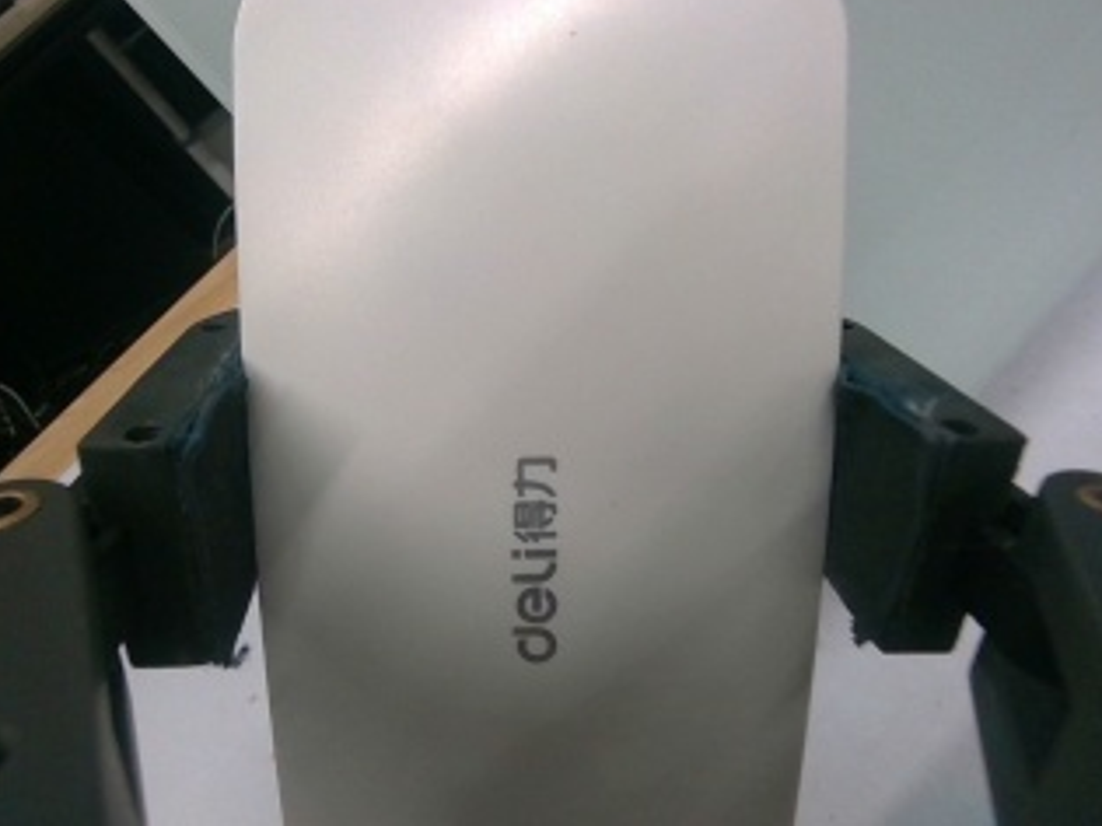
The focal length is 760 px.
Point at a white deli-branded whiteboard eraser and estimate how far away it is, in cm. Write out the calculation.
Position in the image: (544, 159)
Edge pixels: (253, 406), (830, 406)
Apparent span = 830 − 253 = 577 px
Real span ≈ 7.0 cm
Distance = focal length × real span ÷ apparent span = 760 × 7.0 ÷ 577 = 9.2 cm
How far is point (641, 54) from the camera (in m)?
0.086
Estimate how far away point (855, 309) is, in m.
0.172
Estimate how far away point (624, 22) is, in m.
0.085
